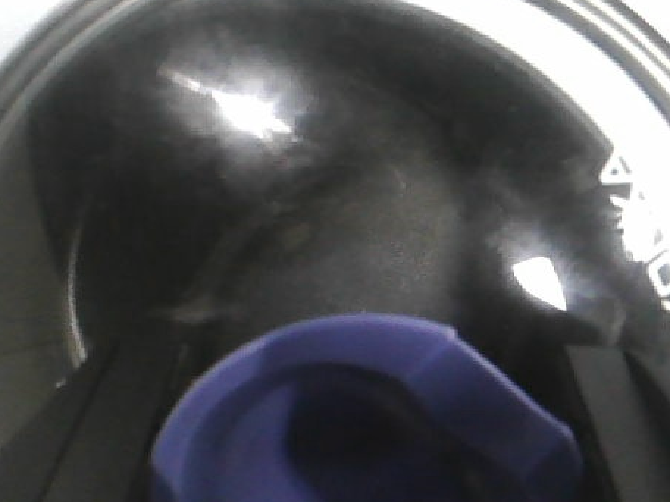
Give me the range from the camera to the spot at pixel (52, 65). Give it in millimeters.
roughly 155 mm
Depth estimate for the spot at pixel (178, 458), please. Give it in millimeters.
roughly 90 mm
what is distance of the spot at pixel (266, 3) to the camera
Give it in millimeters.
roughly 153 mm
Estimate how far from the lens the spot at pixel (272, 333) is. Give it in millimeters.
roughly 91 mm
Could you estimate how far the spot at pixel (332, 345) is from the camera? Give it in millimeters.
roughly 90 mm
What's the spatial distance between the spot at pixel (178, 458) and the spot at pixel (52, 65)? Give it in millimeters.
roughly 100 mm
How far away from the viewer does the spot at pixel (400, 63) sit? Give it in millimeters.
roughly 156 mm
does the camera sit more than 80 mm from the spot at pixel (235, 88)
yep
